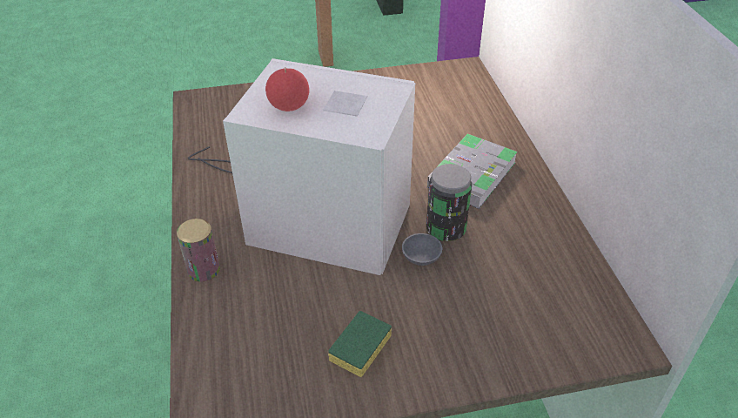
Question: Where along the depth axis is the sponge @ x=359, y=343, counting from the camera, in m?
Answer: 1.24 m.

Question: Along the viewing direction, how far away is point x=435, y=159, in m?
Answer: 1.68 m.

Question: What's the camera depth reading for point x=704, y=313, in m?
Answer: 1.13 m.

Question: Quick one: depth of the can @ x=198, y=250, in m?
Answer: 1.33 m.

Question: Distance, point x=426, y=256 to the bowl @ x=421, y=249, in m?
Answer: 0.02 m.

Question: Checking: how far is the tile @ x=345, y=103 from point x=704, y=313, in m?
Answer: 0.72 m.

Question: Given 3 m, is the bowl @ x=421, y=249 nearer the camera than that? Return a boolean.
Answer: True

